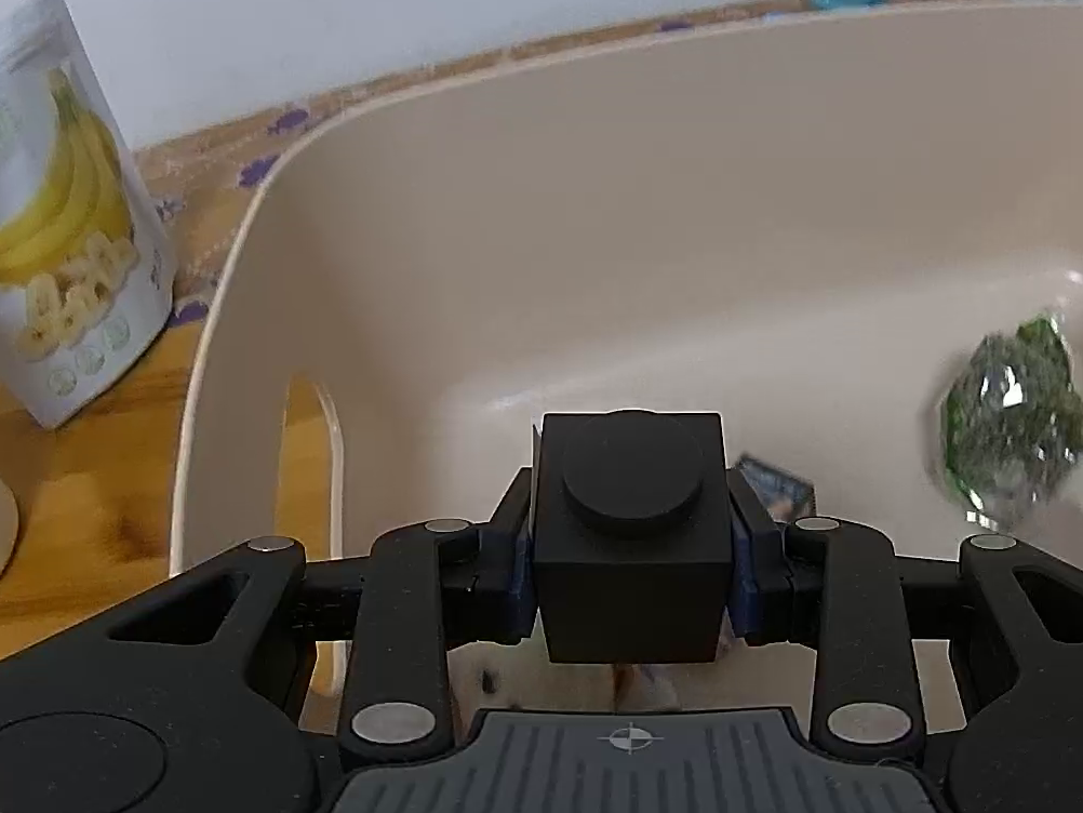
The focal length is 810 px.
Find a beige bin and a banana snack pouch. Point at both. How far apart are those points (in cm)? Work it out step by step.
Beige bin: at (776, 228), depth ≈ 26.4 cm
Banana snack pouch: at (14, 194), depth ≈ 25.0 cm
Offset across the image ≈ 29.4 cm
Depth offset = 26.4 - 25.0 = 1.4 cm
Straight-line distance = sqrt(offset across the image^2 + depth offset^2) = sqrt(29.4^2 + 1.4^2) = 29.4 cm
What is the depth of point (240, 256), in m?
0.162
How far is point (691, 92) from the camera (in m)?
0.228
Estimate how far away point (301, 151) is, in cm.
19.1
